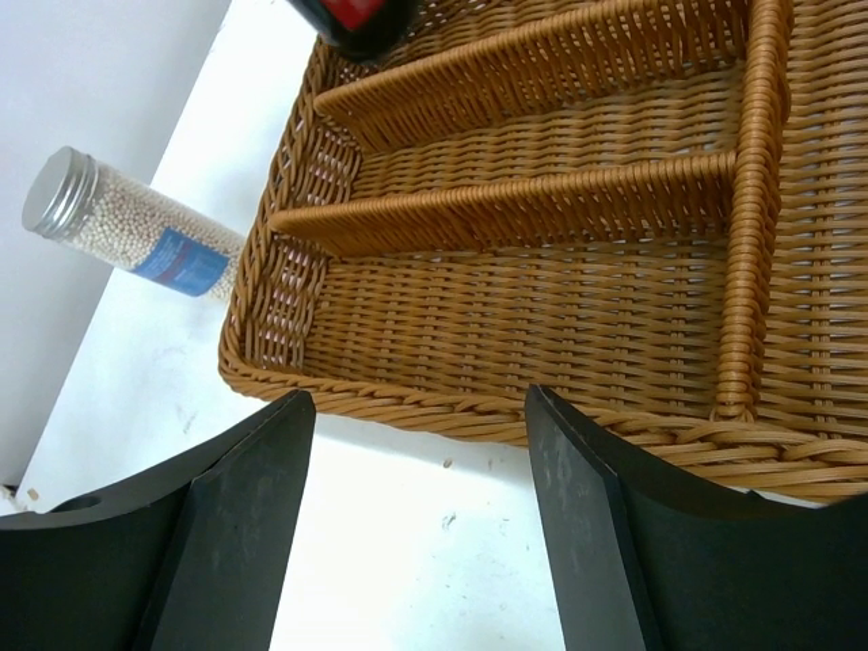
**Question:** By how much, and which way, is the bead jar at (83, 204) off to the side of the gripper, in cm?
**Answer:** left: 20.5

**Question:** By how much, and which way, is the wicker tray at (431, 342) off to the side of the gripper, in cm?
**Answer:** right: 0.3

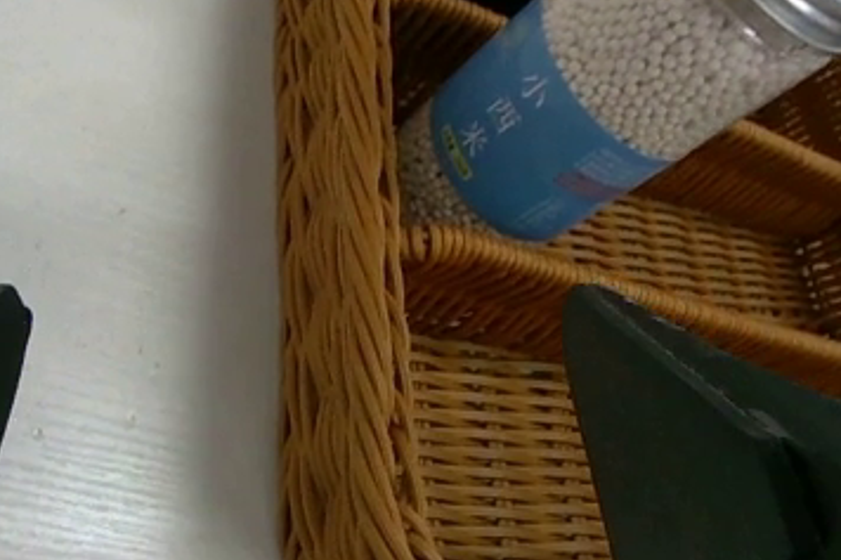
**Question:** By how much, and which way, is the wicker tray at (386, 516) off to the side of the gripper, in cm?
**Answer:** right: 1.9

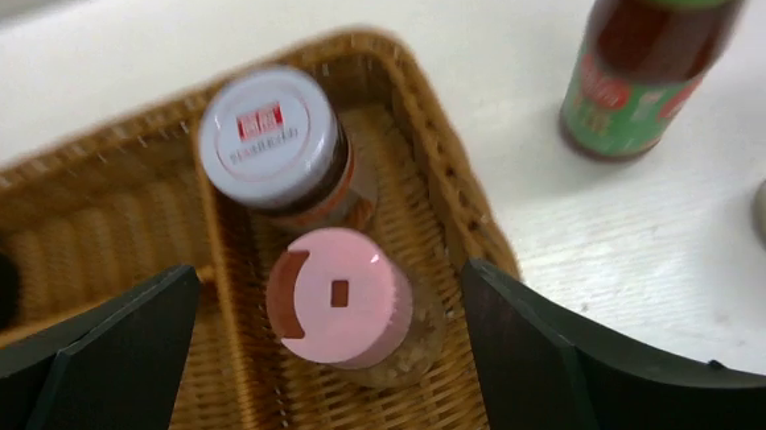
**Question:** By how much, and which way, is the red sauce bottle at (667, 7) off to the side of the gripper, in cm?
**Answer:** right: 11.5

